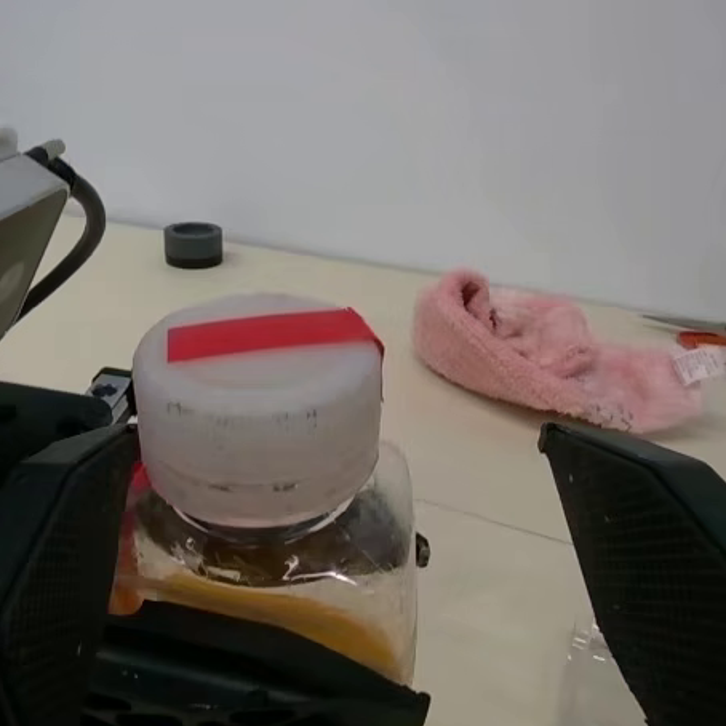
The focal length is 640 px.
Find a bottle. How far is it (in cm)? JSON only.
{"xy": [272, 504], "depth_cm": 9.6}
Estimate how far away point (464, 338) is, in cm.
41.8
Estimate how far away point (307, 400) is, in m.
0.09
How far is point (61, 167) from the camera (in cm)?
12.0
